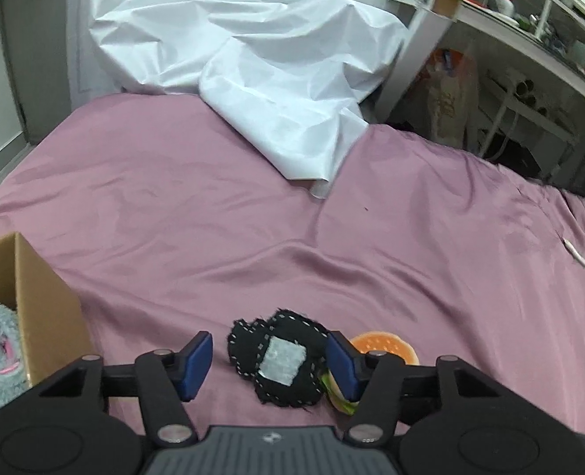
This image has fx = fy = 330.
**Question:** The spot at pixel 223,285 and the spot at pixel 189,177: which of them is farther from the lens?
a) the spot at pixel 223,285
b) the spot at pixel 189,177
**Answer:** b

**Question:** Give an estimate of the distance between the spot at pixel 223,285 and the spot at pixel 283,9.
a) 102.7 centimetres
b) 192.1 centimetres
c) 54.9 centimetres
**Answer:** c

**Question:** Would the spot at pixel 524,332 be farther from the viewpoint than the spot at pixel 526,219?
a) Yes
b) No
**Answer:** b

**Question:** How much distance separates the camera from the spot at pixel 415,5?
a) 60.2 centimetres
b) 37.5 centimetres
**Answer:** b

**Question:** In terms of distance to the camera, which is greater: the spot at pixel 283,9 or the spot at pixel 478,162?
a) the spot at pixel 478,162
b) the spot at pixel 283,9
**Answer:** b

